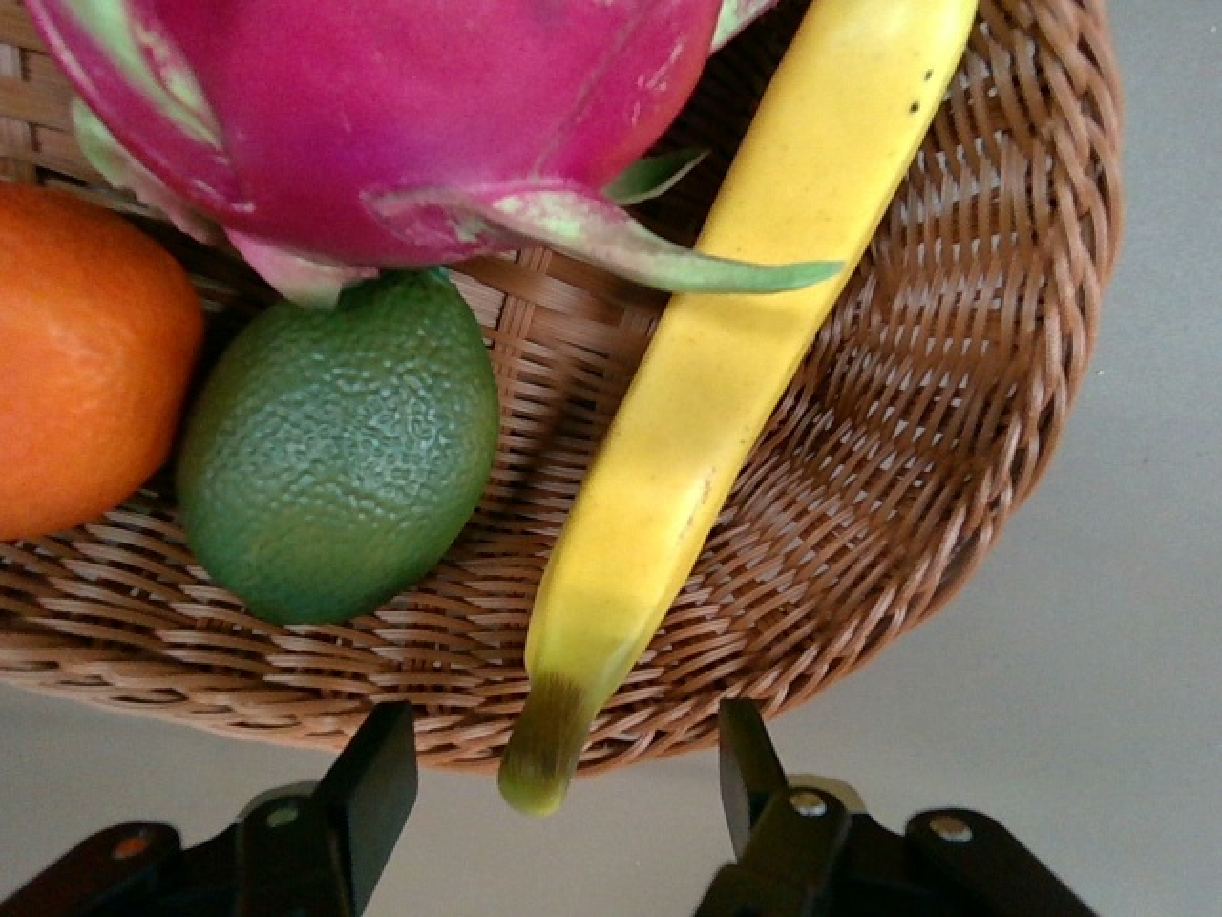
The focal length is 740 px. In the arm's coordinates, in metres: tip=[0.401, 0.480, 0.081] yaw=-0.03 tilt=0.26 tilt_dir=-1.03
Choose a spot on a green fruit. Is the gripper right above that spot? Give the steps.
Green fruit: at (337, 478)
Spot straight below the gripper: (566, 730)
Gap right in the picture ≈ -0.043 m
Gap up in the picture ≈ 0.059 m
Picture right, in the arm's axes = (cos(yaw), sin(yaw)) = (cos(-0.03), sin(-0.03)) = (1.000, -0.030)
Picture up, in the arm's axes = (-sin(yaw), cos(yaw)) = (0.030, 1.000)
Move = gap right * picture right + gap up * picture up = -0.043 * (1.000, -0.030) + 0.059 * (0.030, 1.000) = (-0.041, 0.060) m
Goal = tip + move = (0.401, 0.480) + (-0.041, 0.060) = (0.360, 0.540) m
Length of the move = sqrt((-0.041)^2 + 0.060^2) = 0.073 m
Lined up (within 0.02 m)? 0.073 >= 0.02, so no
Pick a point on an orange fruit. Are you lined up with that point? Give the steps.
Orange fruit: at (75, 363)
Spot straight below the gripper: (566, 730)
Gap right in the picture ≈ -0.085 m
Gap up in the picture ≈ 0.085 m
Picture right, in the arm's axes = (cos(yaw), sin(yaw)) = (cos(-0.03), sin(-0.03)) = (1.000, -0.030)
Picture up, in the arm's axes = (-sin(yaw), cos(yaw)) = (0.030, 1.000)
Move = gap right * picture right + gap up * picture up = -0.085 * (1.000, -0.030) + 0.085 * (0.030, 1.000) = (-0.082, 0.088) m
Goal = tip + move = (0.401, 0.480) + (-0.082, 0.088) = (0.319, 0.568) m
Length of the move = sqrt((-0.082)^2 + 0.088^2) = 0.120 m
Lined up (within 0.02 m)? 0.120 >= 0.02, so no
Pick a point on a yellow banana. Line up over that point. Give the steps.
Yellow banana: at (745, 363)
Spot straight below the gripper: (566, 730)
Gap right in the picture ≈ 0.046 m
Gap up in the picture ≈ 0.075 m
Picture right, in the arm's axes = (cos(yaw), sin(yaw)) = (cos(-0.03), sin(-0.03)) = (1.000, -0.030)
Picture up, in the arm's axes = (-sin(yaw), cos(yaw)) = (0.030, 1.000)
Move = gap right * picture right + gap up * picture up = 0.046 * (1.000, -0.030) + 0.075 * (0.030, 1.000) = (0.048, 0.074) m
Goal = tip + move = (0.401, 0.480) + (0.048, 0.074) = (0.449, 0.554) m
Length of the move = sqrt(0.048^2 + 0.074^2) = 0.088 m
Lined up to begin with (within 0.02 m)? 0.088 >= 0.02, so no
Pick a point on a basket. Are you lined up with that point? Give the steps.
Basket: at (993, 384)
Spot straight below the gripper: (566, 730)
Gap right in the picture ≈ 0.108 m
Gap up in the picture ≈ 0.068 m
Picture right, in the arm's axes = (cos(yaw), sin(yaw)) = (cos(-0.03), sin(-0.03)) = (1.000, -0.030)
Picture up, in the arm's axes = (-sin(yaw), cos(yaw)) = (0.030, 1.000)
Move = gap right * picture right + gap up * picture up = 0.108 * (1.000, -0.030) + 0.068 * (0.030, 1.000) = (0.110, 0.065) m
Goal = tip + move = (0.401, 0.480) + (0.110, 0.065) = (0.511, 0.545) m
Length of the move = sqrt(0.110^2 + 0.065^2) = 0.128 m
Lined up (within 0.02 m)? 0.128 >= 0.02, so no
